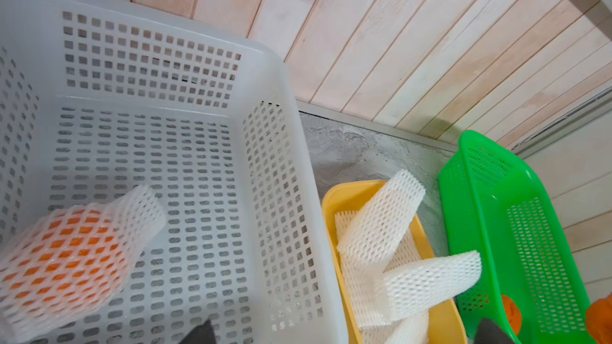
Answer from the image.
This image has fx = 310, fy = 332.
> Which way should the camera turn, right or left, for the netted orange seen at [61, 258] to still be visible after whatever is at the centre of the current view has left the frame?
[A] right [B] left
[B]
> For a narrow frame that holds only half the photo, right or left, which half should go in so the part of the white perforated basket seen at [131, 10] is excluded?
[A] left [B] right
[B]
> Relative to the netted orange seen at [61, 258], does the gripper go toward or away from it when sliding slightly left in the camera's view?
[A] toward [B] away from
[A]
